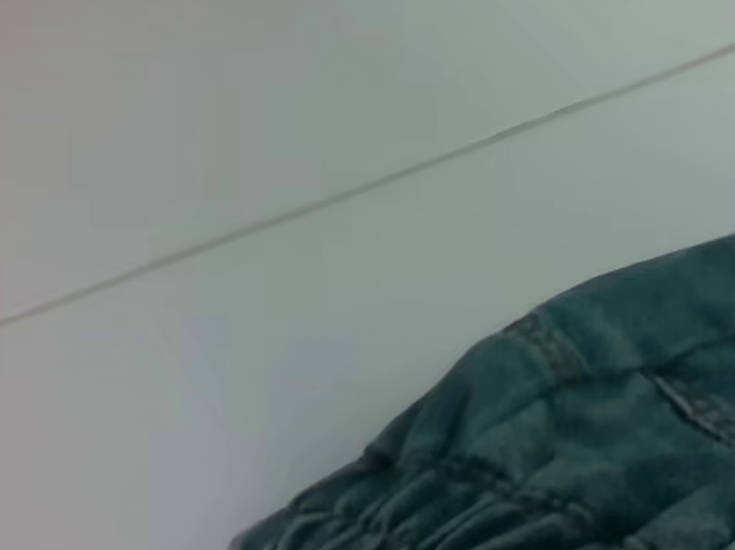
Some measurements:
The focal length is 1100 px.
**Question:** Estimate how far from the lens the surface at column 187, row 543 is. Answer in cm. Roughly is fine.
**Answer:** 27 centimetres.

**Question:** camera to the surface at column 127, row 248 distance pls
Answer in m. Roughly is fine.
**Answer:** 0.36 metres.

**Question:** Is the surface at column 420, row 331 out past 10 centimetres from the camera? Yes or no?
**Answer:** Yes.

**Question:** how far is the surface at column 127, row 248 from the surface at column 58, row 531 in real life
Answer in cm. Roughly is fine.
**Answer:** 12 centimetres.

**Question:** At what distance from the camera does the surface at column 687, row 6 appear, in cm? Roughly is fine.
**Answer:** 51 centimetres.

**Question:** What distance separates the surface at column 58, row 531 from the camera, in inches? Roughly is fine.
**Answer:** 11 inches.

